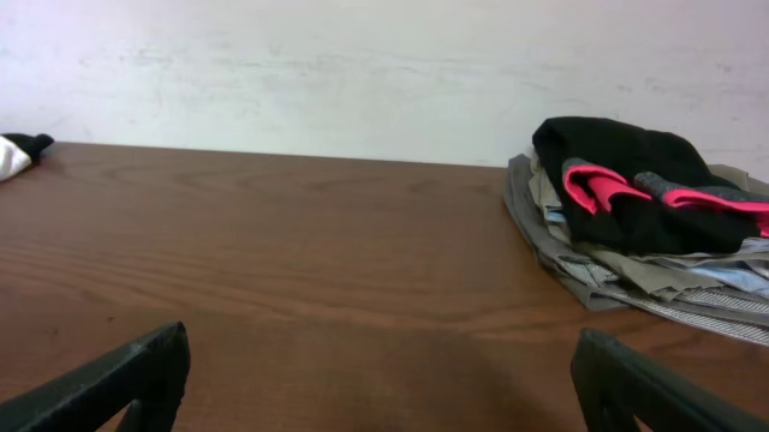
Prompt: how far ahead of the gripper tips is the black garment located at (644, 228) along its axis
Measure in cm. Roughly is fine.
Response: 21

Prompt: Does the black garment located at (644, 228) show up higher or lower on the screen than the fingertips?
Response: higher

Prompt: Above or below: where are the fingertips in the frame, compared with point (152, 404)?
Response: above

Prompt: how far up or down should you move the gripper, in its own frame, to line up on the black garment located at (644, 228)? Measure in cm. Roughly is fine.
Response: 7 down

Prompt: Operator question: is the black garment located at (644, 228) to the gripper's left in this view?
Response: nope

